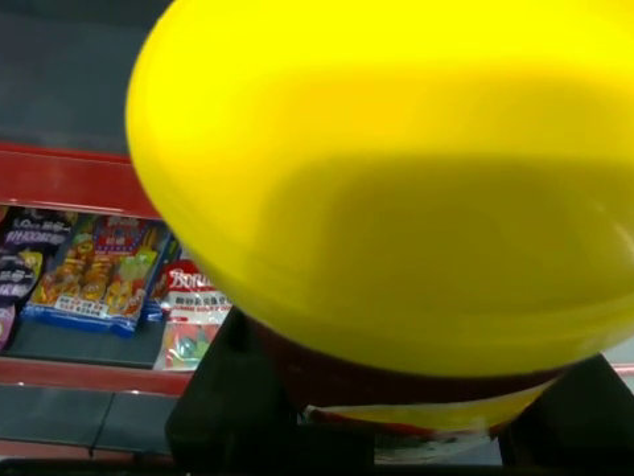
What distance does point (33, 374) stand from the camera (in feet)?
2.100

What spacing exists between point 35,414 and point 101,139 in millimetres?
911

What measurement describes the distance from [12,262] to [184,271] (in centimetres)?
27.0

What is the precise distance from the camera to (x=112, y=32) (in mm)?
365

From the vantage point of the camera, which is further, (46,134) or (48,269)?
(48,269)

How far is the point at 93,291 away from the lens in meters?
0.652

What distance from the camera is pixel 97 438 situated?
0.930 meters

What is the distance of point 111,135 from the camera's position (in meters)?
0.288

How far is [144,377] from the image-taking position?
2.032 ft

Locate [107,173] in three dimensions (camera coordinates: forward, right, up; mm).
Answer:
(277, -127, 39)

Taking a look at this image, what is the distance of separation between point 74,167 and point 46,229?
539 millimetres

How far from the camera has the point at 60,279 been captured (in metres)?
0.663

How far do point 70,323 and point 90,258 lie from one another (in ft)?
0.327

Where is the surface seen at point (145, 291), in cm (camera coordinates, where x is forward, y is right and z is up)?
(65.9, -24.9, -7.9)

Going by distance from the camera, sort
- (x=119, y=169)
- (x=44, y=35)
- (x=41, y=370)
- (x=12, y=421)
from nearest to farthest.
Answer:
(x=119, y=169) → (x=44, y=35) → (x=41, y=370) → (x=12, y=421)

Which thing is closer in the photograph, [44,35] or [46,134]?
[46,134]

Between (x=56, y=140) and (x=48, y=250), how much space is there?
0.500 metres

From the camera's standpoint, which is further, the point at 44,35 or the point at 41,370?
the point at 41,370

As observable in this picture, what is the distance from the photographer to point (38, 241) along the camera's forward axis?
72.0 cm

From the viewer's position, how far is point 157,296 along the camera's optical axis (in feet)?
2.175

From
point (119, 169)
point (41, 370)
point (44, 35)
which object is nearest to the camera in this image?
point (119, 169)

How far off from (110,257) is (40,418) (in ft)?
1.655

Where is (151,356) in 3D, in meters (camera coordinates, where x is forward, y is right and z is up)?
(0.626, -0.229, -0.165)
